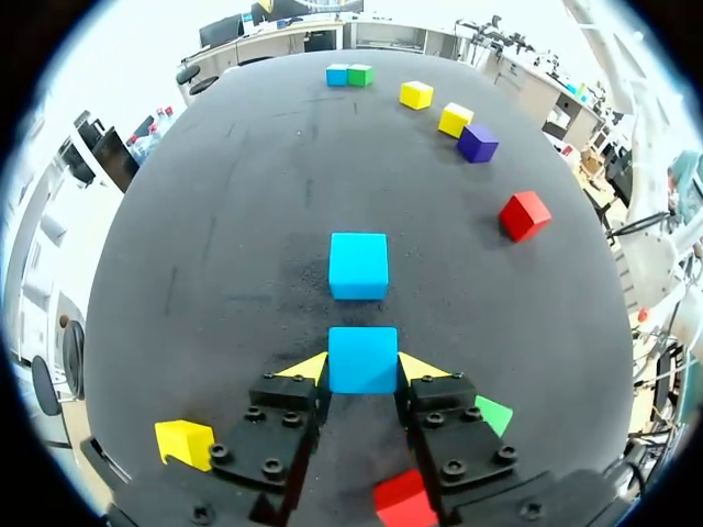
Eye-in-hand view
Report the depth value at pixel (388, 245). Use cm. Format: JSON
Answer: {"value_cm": 15.8}
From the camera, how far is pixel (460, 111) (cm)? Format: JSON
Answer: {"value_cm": 19.7}
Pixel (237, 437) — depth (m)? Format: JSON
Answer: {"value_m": 0.047}
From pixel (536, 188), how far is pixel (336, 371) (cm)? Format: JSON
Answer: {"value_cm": 27.3}
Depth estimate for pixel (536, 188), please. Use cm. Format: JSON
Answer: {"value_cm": 19.8}
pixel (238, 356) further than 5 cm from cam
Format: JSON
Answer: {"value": true}
